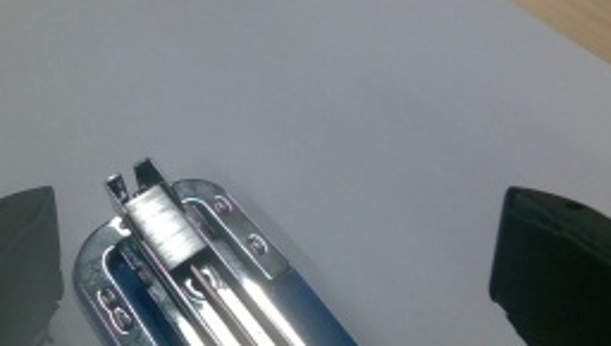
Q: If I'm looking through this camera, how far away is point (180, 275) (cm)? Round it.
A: 13 centimetres
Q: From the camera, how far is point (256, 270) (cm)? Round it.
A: 15 centimetres
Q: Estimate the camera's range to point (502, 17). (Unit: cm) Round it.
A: 25 centimetres
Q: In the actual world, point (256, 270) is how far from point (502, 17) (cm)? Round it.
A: 17 centimetres
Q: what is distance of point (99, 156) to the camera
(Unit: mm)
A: 186 millimetres
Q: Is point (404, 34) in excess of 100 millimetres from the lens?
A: yes
